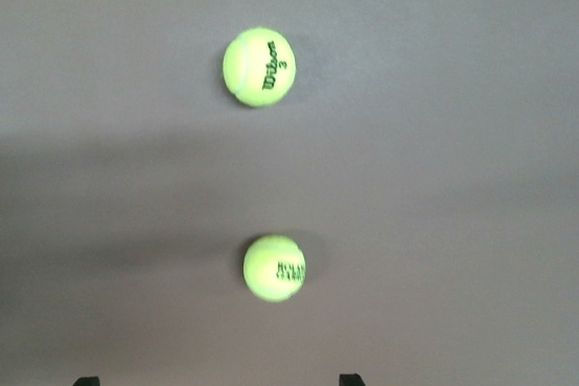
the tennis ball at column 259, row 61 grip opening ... 6.6 centimeters
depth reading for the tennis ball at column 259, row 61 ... 35.4 centimeters
